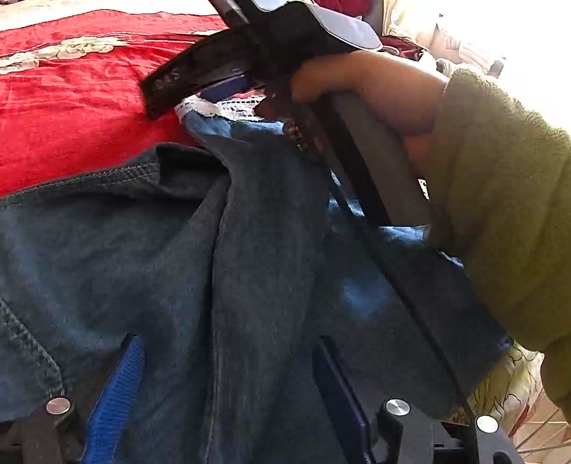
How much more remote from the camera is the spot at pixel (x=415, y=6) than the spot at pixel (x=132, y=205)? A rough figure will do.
125 centimeters
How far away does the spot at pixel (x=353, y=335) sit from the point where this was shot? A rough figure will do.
16 centimeters
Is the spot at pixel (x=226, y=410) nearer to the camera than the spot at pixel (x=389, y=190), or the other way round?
the spot at pixel (x=226, y=410)
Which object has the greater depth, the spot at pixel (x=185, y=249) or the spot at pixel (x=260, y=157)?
the spot at pixel (x=260, y=157)
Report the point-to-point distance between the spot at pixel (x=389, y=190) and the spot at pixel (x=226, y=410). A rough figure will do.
13 centimeters
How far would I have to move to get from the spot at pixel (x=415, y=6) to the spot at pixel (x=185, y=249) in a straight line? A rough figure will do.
194 centimeters
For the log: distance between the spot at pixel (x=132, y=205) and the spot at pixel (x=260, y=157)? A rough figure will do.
7 centimeters
